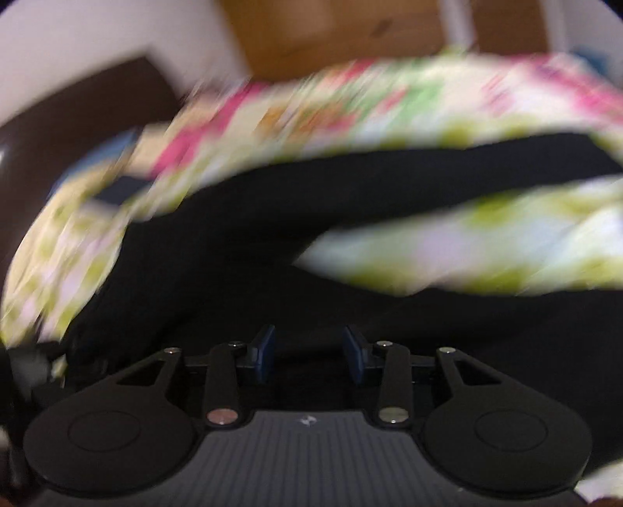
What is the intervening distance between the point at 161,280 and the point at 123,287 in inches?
2.50

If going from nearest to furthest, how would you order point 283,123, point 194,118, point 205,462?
point 205,462, point 283,123, point 194,118

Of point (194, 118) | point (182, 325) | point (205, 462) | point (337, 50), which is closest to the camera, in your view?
point (205, 462)

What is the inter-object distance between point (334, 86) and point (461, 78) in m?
0.436

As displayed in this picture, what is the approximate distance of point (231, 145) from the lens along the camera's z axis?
2.185ft

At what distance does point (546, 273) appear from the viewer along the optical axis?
20.1 centimetres

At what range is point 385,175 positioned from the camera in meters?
0.328

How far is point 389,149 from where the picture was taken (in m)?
0.383

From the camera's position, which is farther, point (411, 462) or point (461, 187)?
point (461, 187)

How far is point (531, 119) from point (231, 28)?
2.377 metres

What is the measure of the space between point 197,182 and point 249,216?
1.018 feet

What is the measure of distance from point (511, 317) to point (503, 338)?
18mm

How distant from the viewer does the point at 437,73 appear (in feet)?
2.271

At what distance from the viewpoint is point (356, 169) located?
1.146ft

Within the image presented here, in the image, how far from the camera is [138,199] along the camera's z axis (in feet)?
2.223

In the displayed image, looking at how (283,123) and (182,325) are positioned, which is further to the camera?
(283,123)

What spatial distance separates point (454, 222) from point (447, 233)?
0.069 ft

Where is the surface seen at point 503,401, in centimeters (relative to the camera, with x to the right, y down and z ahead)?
(4.8, 3.3, 5.4)

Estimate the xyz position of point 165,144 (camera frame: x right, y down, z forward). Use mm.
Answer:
(-505, -427, 865)

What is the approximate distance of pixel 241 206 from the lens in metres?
0.373

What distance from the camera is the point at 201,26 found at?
1496 millimetres

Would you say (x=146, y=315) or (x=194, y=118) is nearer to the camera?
(x=146, y=315)

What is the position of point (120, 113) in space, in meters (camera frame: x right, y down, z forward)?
(-0.831, -0.671, 0.946)
